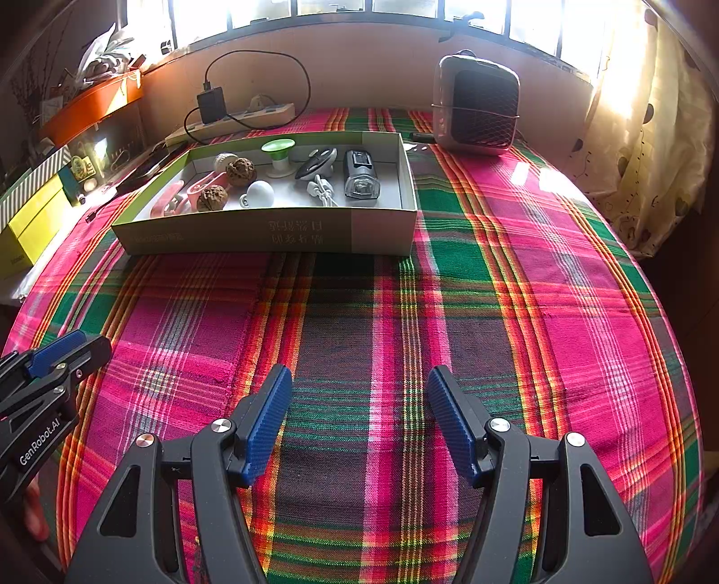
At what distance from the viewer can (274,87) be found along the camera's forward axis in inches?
16.24

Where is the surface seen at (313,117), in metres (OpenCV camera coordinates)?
(-0.078, -0.324, 0.405)

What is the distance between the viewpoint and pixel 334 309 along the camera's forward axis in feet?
0.487

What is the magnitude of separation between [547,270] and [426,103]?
1.514 ft

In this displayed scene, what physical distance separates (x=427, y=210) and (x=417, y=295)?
0.091 m

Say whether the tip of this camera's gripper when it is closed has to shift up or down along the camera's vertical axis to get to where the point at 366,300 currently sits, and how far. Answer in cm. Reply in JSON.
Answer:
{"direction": "up", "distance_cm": 3.7}

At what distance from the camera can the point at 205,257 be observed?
17.6 cm

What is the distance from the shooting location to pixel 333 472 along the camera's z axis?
9.8 centimetres

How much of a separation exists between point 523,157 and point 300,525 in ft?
1.564

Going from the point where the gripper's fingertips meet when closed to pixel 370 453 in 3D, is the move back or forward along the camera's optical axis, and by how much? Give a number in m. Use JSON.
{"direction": "back", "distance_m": 0.027}

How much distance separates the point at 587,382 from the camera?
0.374ft

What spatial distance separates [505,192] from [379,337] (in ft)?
0.704

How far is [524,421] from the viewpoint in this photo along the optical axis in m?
0.106

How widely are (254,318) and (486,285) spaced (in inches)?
5.49

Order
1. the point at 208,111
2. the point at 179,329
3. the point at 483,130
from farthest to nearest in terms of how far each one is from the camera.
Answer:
the point at 208,111 → the point at 483,130 → the point at 179,329

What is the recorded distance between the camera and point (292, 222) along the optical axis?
156 millimetres

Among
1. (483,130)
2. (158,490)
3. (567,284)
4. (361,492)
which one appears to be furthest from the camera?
(483,130)

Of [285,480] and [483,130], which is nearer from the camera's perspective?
[285,480]

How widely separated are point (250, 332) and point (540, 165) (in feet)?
1.433

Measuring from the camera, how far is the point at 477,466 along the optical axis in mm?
61

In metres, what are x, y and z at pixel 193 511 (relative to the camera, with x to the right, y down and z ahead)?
(-0.073, 0.093, 0.079)

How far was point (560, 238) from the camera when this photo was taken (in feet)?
0.637

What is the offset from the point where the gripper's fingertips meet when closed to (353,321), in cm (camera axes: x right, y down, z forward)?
(-0.3, -2.6, 1.5)

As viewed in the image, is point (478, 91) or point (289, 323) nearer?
point (289, 323)

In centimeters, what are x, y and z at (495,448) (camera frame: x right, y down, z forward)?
(4.1, 4.3, 6.6)

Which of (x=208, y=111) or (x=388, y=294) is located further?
(x=208, y=111)

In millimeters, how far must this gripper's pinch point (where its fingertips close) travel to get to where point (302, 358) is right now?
29
